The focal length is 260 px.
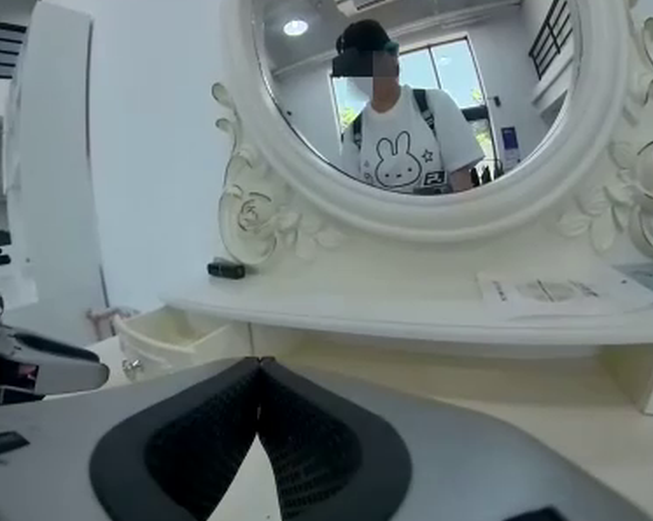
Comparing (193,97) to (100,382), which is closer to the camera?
(100,382)

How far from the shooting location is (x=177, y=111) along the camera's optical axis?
1.386 ft

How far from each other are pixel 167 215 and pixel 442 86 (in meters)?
0.561

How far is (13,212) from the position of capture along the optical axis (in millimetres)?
501

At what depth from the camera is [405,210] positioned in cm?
28.5

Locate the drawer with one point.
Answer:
(158, 343)

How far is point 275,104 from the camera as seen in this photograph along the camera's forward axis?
0.328 metres

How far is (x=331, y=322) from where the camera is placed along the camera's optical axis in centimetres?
23.4

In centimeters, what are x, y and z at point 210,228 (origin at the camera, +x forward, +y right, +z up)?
(44.8, -21.0, 5.7)

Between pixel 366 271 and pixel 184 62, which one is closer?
pixel 366 271

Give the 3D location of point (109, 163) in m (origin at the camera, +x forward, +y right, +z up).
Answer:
(0.595, -0.658, 0.291)

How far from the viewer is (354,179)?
310mm

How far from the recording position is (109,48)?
50.1 centimetres

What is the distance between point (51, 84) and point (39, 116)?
138 millimetres

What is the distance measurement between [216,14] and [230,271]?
475mm

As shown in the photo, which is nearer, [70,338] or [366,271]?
[366,271]

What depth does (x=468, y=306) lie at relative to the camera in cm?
22.8

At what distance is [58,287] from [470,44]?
1.179 meters
